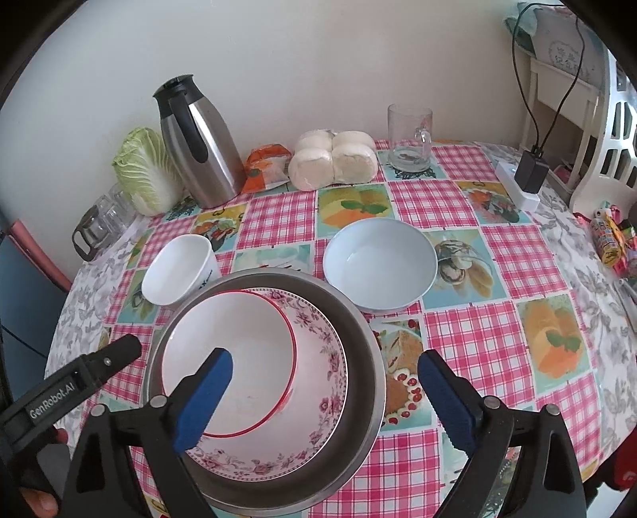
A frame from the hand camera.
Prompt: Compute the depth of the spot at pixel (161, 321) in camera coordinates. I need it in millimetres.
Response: Approximately 304mm.

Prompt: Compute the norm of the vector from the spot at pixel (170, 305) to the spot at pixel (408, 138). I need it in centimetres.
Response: Straight line: 42.9cm.

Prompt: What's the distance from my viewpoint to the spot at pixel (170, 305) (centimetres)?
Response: It's about 24.3cm away.

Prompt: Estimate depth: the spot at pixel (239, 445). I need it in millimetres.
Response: Maybe 168mm.

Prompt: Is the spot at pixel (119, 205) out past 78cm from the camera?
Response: No

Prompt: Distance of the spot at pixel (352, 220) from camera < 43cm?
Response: Yes

